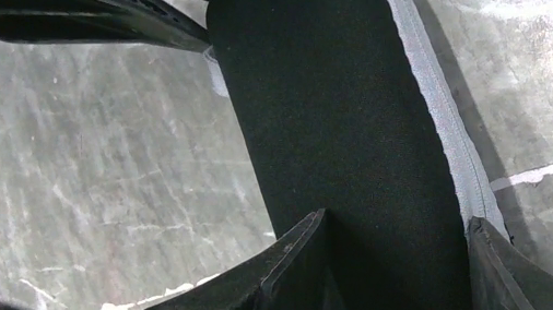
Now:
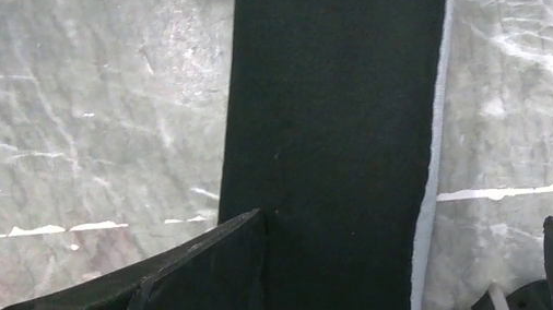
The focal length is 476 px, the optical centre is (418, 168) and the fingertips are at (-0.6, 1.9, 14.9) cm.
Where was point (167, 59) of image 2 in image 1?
[231, 128]
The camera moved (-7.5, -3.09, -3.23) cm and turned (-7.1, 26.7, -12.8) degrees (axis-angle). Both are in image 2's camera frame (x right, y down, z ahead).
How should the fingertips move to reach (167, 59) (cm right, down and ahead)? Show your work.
Match in image 1: (231, 128)
Lens distortion: small
Corrected for the turn = (231, 128) rotated by (7.1, -26.7, 12.8) degrees = (-93, -51)
Shift in x = -93 - 167 = -260 px
Pixels from centre = -93 - 418 = -511 px
Depth = (focal length × move right - pixels from centre × move ahead) / shift = (476 × (-7.5) - (-511) × (-3.23)) / (-260) = (-3570 - 1650.53) / (-260) = -5220.53 / (-260) = 20.1 cm
Right of the camera = (x - centre x) × depth / focal length = (167 - 418) × 20.1 / 476 = -10.6 cm
Down from the camera = (y - centre y) × depth / focal length = (59 - 168) × 20.1 / 476 = -4.6 cm
From the fingertips = (right, down, depth) - fingertips = (-10.6, -4.6, 20.1) - (-0.6, 1.9, 14.9) = (-10.0, -6.5, 5.2) cm
Between the fingers? no
